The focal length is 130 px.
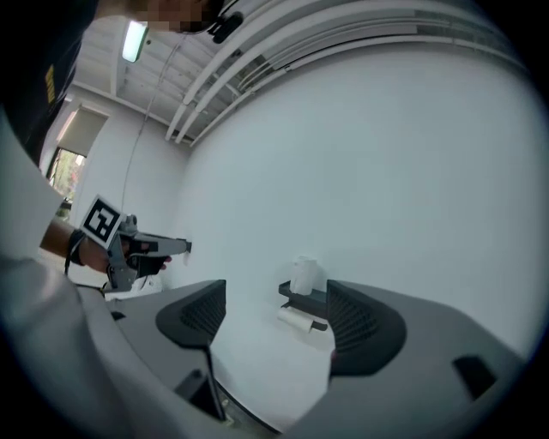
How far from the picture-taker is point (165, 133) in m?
1.489

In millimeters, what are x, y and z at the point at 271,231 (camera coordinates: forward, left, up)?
(503, 15, -55)

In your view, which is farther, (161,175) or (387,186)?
(161,175)

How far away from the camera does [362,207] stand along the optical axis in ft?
1.082

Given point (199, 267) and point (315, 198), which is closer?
point (315, 198)

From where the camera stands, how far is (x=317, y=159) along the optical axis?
447 mm

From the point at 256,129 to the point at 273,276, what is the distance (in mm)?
850

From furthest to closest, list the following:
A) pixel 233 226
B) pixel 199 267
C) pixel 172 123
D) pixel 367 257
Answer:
pixel 172 123, pixel 199 267, pixel 233 226, pixel 367 257

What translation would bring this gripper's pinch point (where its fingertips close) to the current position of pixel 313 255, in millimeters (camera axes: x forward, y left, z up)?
(279, -126, -66)

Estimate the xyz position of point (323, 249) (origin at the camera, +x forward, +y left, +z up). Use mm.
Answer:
(372, -146, -97)

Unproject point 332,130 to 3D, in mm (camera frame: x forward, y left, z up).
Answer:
(432, -225, 341)

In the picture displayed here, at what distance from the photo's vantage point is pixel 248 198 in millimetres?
628

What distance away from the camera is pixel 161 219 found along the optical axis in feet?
5.015

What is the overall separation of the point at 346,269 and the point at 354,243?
0.076m

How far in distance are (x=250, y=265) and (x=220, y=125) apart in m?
1.545

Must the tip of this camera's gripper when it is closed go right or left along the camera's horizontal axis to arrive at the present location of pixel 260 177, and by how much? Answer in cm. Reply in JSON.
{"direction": "left", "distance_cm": 6.6}

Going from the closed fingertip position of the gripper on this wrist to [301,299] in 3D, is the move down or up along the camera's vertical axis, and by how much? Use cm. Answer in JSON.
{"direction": "down", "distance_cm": 15.5}

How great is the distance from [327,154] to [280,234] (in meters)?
0.343

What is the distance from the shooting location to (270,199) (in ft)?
1.773

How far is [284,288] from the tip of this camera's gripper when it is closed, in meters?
0.272

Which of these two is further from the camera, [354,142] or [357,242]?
[354,142]

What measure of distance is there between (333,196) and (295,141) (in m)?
0.327

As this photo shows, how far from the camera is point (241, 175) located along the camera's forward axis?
0.715m

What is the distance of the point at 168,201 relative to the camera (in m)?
1.616

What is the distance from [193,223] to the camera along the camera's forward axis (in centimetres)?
100.8

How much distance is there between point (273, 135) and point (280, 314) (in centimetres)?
79.0

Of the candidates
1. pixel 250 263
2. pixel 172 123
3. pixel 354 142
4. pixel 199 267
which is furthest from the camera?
pixel 172 123
